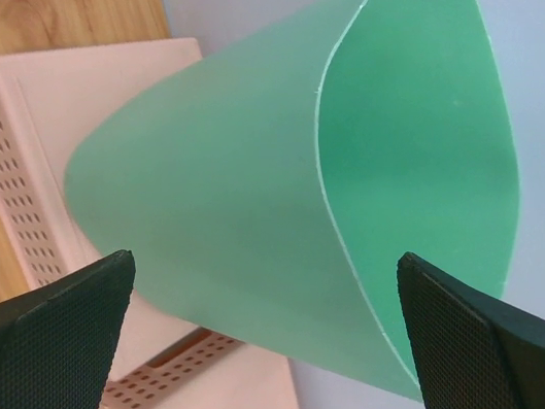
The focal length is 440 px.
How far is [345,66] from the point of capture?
0.343 m

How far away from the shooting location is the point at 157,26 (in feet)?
1.639

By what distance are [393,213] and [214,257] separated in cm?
19.5

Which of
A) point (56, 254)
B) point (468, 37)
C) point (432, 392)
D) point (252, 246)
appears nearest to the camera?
point (432, 392)

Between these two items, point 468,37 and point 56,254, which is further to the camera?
point 56,254

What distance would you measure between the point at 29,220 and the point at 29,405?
307mm

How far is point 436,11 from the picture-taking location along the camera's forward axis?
0.907 feet

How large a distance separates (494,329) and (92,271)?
10.1 centimetres

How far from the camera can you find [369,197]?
38.8 centimetres

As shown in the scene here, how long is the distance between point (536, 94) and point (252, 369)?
370mm

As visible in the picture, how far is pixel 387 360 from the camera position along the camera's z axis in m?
0.188

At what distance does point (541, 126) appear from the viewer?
298 millimetres

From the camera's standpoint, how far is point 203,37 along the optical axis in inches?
18.90

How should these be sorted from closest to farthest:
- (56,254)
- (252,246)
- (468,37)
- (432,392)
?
1. (432,392)
2. (252,246)
3. (468,37)
4. (56,254)

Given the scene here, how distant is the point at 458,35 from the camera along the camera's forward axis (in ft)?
0.935

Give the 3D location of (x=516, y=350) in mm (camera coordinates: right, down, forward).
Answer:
(42, 25, 74)

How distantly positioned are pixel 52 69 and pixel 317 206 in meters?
0.279

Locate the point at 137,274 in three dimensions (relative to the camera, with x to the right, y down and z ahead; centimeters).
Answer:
(-9.8, 5.1, 32.3)

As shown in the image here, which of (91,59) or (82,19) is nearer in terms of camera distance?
(91,59)

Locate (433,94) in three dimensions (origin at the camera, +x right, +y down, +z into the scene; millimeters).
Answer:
(119, -81, 324)

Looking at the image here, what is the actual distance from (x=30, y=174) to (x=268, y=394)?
333 mm

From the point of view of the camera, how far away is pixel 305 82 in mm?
159

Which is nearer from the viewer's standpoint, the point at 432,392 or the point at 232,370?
the point at 432,392
